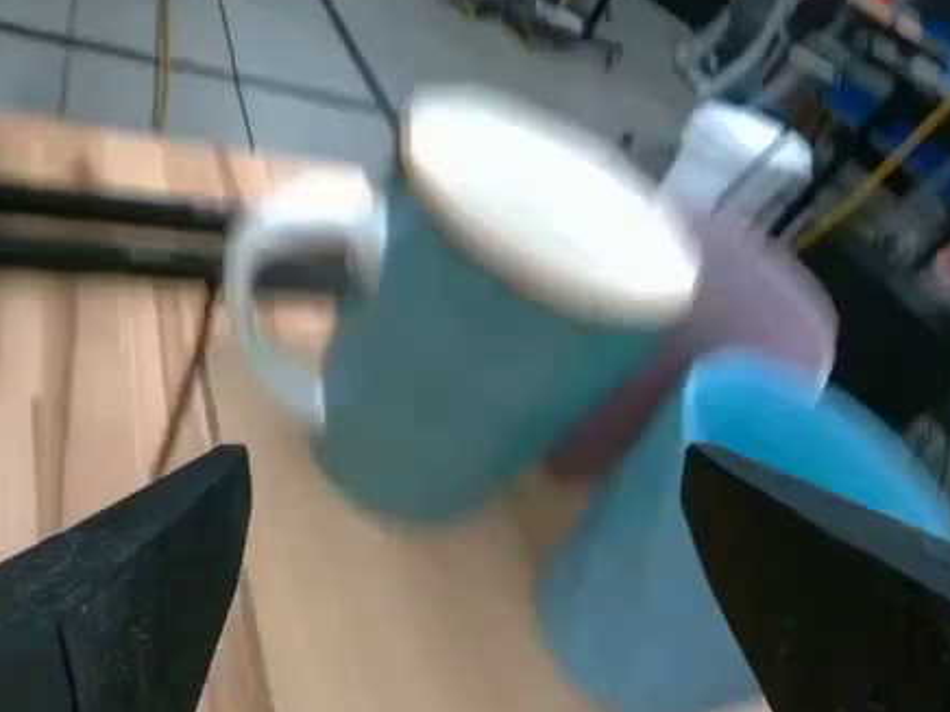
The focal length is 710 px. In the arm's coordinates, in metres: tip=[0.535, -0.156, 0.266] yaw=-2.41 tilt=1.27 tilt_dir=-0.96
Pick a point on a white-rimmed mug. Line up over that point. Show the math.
White-rimmed mug: pixel (478, 325)
Where the gripper would land: below the image
Error right in the image ~ 0.015 m
Error up in the image ~ 0.069 m
Image right, in the arm's axes = (cos(yaw), sin(yaw)) = (cos(-2.41), sin(-2.41)) = (-0.744, -0.668)
Image up, in the arm's axes = (-sin(yaw), cos(yaw)) = (0.668, -0.744)
Move = error right * image right + error up * image up = 0.015 * (-0.744, -0.668) + 0.069 * (0.668, -0.744) = (0.035, -0.061) m
New position = tip + move = (0.535, -0.156) + (0.035, -0.061) = (0.570, -0.217) m
Distance to move = sqrt(0.035**2 + (-0.061)**2) = 0.070 m
Lined up before moving (within 0.02 m)? 0.070 >= 0.02, so no
